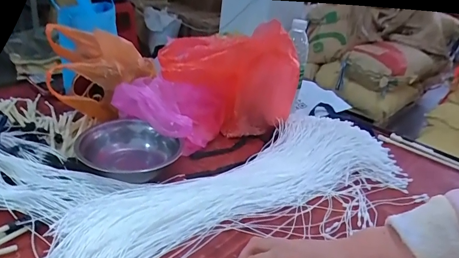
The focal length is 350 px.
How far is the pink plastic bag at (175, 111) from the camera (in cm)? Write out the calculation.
Edges: (120, 84), (213, 139)
Actual size ~ 19.6 cm
Size in pixels = sqrt((213 - 120)**2 + (139 - 84)**2) = 108 px
Depth = focal length * actual size / size in pixels = 350 * 19.6 / 108 = 63.5 cm
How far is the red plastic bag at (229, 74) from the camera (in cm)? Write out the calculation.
Edges: (162, 76), (299, 76)
Actual size ~ 26.4 cm
Size in pixels = 299 - 162 = 137 px
Depth = focal length * actual size / size in pixels = 350 * 26.4 / 137 = 67.4 cm
